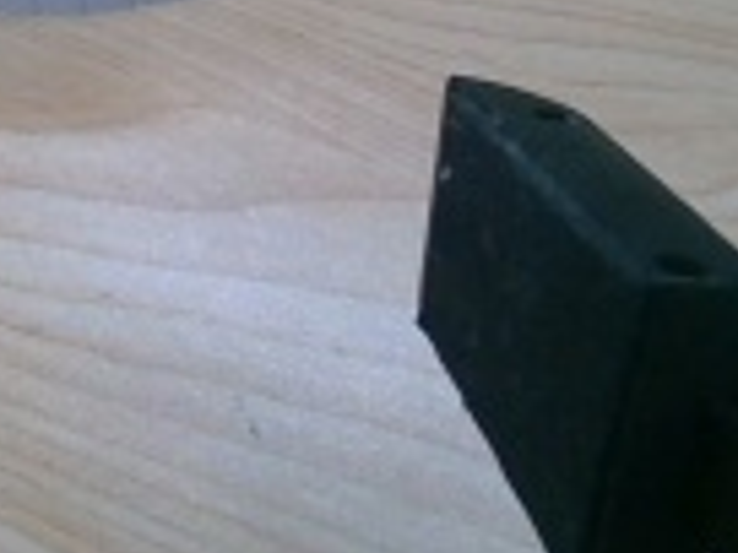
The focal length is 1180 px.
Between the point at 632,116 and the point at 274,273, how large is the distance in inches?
2.70

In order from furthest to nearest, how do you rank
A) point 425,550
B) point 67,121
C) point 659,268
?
point 67,121 → point 425,550 → point 659,268

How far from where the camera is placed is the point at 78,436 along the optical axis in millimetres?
189

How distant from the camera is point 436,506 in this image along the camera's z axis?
183 millimetres

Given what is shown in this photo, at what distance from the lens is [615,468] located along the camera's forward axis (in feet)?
0.275

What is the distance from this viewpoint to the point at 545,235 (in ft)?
0.292

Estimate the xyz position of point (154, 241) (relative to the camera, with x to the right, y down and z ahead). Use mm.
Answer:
(-38, -6, 207)

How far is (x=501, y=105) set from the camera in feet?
0.328

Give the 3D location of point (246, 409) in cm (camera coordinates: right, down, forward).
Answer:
(-2.0, 2.1, 19.1)

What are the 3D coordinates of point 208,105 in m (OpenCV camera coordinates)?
(-0.030, -0.032, 0.222)

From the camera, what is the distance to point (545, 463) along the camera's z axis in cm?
9.1

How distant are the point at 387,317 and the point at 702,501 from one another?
116mm

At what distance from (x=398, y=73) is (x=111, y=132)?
0.055 metres

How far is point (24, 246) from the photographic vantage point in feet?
0.680

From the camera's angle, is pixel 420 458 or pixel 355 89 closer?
pixel 420 458

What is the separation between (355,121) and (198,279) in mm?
42

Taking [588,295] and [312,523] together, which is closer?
[588,295]

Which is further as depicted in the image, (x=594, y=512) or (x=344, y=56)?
(x=344, y=56)

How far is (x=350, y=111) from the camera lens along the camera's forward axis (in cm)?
22.1

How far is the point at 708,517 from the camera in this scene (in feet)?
0.278

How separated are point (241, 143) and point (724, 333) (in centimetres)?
14.7

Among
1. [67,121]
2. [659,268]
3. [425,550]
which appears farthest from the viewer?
[67,121]

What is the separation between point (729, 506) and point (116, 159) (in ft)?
0.507
